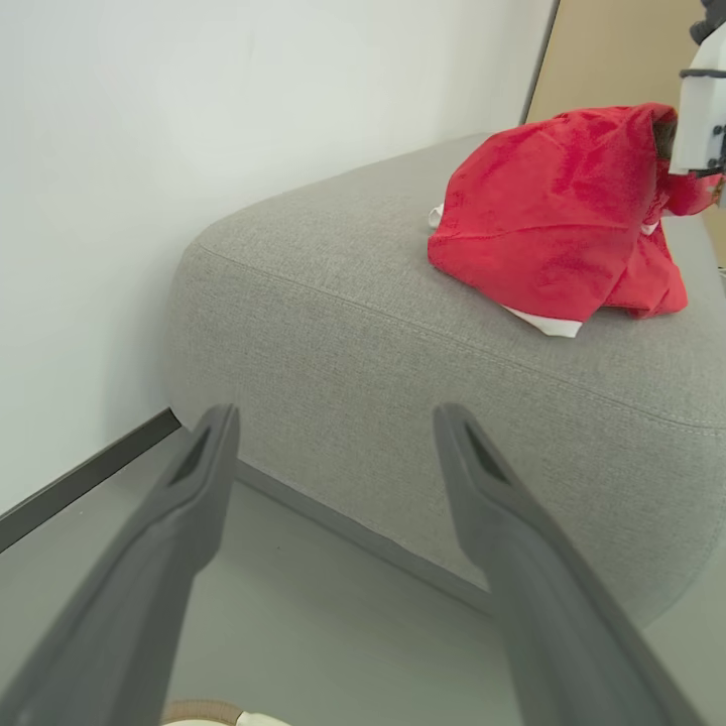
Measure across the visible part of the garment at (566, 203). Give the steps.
Actual span ≈ 14.4 cm
Edges: (547, 120), (592, 313)
Apparent span = √((592 − 547)² + (313 − 120)²) = 198 px
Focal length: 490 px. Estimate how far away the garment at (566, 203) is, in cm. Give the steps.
Depth = focal length × actual span ÷ apparent span = 490 × 14.4 ÷ 198 = 35.6 cm
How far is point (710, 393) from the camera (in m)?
0.35
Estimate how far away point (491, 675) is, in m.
0.49
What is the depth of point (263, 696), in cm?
45.1
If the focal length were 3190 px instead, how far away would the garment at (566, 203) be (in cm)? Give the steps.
Depth = focal length × actual span ÷ apparent span = 3190 × 14.4 ÷ 198 = 232.0 cm
